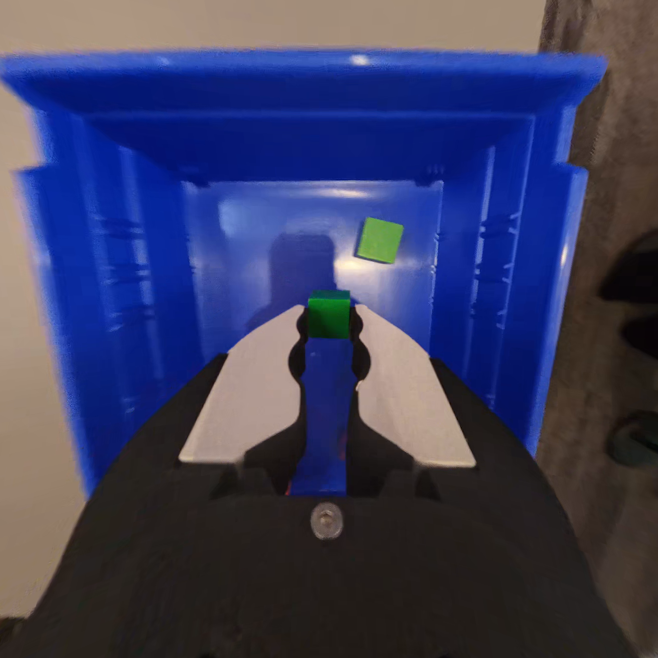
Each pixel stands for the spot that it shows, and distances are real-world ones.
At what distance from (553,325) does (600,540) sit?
5.938 ft

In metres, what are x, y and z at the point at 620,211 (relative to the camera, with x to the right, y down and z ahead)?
(0.937, -0.379, 0.889)

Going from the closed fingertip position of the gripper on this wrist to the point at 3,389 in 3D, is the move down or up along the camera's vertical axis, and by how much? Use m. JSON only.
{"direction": "down", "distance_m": 0.060}

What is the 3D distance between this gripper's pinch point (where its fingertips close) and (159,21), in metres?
0.218

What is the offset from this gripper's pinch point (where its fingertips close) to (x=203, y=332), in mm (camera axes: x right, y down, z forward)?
(-99, 12, 75)

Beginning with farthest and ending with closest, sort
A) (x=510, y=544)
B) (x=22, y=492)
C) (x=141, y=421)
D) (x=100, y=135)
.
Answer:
(x=22, y=492), (x=141, y=421), (x=100, y=135), (x=510, y=544)

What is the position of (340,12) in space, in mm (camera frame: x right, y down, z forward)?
(7, -202, 176)

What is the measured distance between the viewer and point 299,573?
0.043 metres

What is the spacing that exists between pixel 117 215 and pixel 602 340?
138.8cm

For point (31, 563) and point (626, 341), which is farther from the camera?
point (626, 341)

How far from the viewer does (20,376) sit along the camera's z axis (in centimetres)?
22.8

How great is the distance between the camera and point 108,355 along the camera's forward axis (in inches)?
5.47

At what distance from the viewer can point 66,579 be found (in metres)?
0.045

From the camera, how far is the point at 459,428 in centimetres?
7.1

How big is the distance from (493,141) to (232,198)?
0.163m

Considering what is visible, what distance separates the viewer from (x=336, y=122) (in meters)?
0.128

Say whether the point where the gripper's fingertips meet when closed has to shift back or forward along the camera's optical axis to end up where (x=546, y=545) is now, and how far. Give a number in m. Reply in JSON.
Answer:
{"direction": "back", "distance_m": 0.094}

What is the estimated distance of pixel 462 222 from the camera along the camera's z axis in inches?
6.84

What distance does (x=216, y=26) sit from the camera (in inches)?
6.96

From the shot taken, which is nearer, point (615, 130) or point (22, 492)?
point (22, 492)

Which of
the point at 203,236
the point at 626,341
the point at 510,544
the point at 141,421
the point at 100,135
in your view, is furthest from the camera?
the point at 626,341

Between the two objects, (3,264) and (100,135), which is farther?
(3,264)

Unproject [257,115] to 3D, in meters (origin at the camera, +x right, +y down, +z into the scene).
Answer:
(-0.032, -0.095, 0.122)

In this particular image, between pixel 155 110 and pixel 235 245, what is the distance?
0.093 metres

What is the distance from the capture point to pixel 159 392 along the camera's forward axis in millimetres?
174

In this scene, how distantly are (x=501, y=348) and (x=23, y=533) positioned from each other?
44.3 centimetres

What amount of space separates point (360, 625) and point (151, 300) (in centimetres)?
17.9
